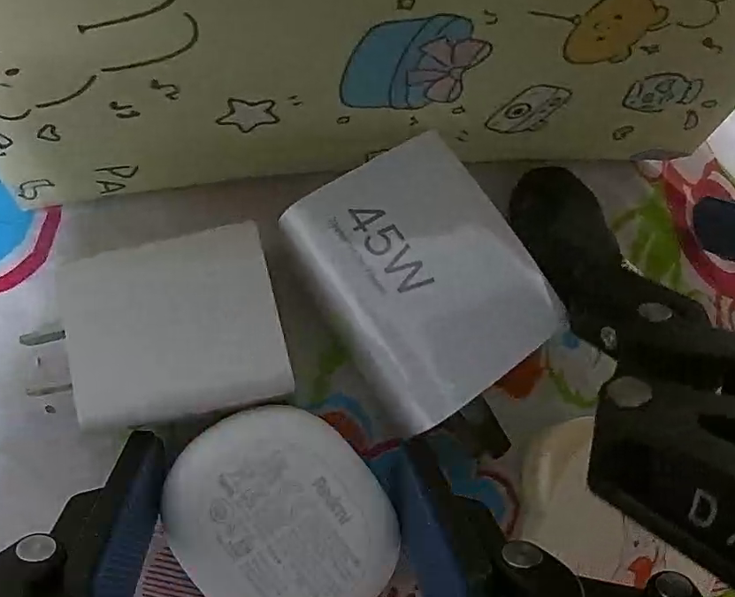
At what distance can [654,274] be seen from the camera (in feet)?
0.51

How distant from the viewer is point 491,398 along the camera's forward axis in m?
0.14

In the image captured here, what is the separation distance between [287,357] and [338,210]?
3.3 cm

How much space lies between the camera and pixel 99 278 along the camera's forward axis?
0.10 meters

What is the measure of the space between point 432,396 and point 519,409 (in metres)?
0.04

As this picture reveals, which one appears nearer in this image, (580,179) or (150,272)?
(150,272)

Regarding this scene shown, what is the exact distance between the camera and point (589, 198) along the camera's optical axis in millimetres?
153

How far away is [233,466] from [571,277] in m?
0.09

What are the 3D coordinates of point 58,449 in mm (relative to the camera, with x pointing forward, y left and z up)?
(114, 75, -38)

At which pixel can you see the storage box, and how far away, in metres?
[322,25], 0.082 metres

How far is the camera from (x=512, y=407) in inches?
5.38

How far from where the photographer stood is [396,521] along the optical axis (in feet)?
0.35

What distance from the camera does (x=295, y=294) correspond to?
13.4 cm

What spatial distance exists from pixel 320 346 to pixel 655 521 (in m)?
0.09

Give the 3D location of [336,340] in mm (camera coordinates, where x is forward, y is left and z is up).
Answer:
(133, 8, -10)

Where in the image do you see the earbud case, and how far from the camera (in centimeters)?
[279,539], 9.7 centimeters

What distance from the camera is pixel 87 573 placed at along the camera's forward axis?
6.4 cm

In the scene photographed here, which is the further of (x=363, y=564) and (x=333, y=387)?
(x=333, y=387)

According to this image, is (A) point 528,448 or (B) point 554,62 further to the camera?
(A) point 528,448
